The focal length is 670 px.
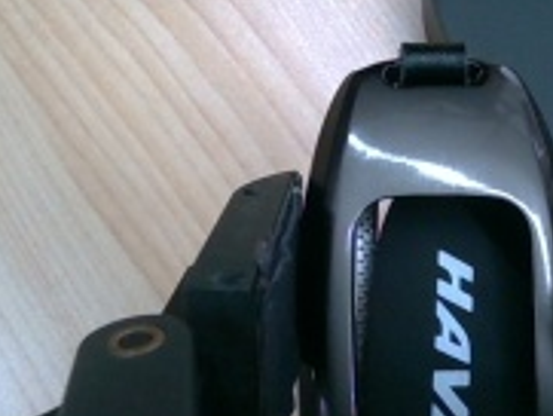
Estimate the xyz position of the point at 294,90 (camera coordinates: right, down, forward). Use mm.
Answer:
(7, -39, 219)

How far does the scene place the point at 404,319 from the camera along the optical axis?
0.280ft

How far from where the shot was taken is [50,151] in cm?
22.8

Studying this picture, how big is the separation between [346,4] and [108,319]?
0.417 ft

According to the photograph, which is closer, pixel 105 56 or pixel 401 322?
pixel 401 322

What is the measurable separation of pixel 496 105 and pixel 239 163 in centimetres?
13.3

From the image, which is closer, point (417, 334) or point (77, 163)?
point (417, 334)

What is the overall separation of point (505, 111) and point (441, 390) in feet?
0.13

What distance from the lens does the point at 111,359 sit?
0.07 meters

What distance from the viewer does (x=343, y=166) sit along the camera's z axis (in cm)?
9.1

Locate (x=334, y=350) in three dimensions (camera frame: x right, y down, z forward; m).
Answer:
(0.008, 0.018, 0.087)

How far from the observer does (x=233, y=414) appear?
75 mm

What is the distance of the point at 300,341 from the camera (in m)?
0.09

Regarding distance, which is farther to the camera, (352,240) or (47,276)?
(47,276)

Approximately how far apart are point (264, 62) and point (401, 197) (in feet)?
0.47

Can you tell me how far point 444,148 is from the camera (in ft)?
0.29

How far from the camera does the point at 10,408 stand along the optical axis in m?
0.21

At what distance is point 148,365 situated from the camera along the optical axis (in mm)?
67

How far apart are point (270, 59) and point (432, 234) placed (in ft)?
0.48

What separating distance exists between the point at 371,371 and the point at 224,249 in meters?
0.03

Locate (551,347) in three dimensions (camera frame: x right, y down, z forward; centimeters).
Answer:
(3.5, 1.8, 8.1)
